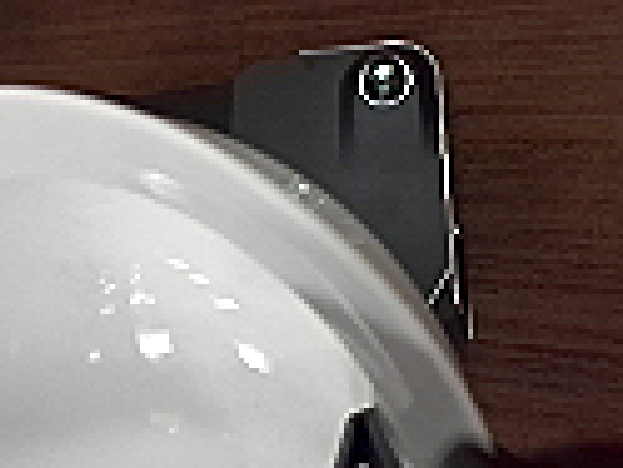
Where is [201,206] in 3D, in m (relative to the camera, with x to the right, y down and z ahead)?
(-0.031, -0.008, 0.131)

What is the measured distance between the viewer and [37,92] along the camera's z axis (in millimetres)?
129

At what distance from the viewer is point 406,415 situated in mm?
126

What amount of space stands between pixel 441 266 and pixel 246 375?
0.983ft

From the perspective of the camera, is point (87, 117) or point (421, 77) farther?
point (421, 77)

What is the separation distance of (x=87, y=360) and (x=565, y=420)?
0.603 m

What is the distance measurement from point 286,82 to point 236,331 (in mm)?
394

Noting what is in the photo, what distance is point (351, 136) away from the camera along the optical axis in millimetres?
460

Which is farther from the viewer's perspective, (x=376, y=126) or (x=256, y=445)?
(x=376, y=126)

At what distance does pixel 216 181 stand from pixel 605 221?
59.2 cm

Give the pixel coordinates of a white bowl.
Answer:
(147, 286)

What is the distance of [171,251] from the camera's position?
0.537 ft

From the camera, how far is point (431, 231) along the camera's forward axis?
1.406ft

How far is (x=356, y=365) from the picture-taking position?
147mm

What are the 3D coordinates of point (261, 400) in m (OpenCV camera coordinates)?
(-0.018, 0.060, 0.162)

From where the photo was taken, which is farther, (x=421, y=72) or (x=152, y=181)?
(x=421, y=72)

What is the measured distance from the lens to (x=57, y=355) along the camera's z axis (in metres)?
0.168

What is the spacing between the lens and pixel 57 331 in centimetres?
16.8
